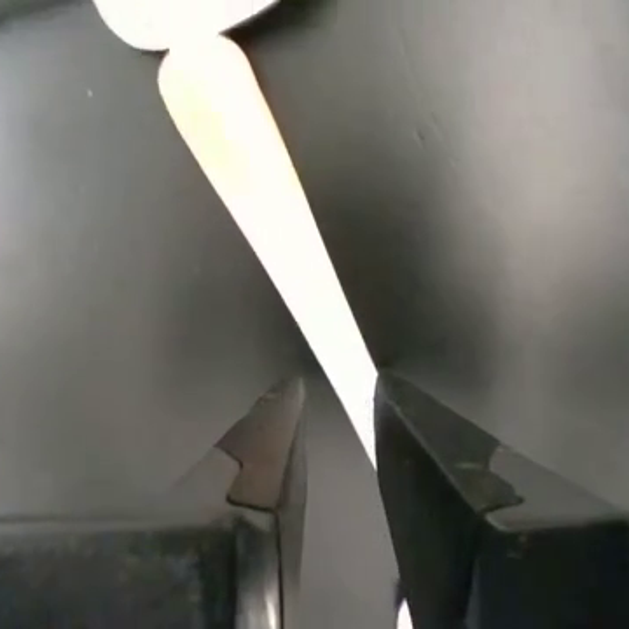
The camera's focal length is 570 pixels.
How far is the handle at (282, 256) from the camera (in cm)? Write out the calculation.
Physical span ≈ 9.7 cm
Edges: (189, 43), (373, 464)
Span in the image = sqrt((373 - 189)^2 + (464 - 43)^2) = 459 px
Distance from the camera = focal length * physical span / span in the image = 570 * 9.7 / 459 = 12.0 cm
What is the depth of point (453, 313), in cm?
11.7
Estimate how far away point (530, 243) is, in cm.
11.2
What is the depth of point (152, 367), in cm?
13.2
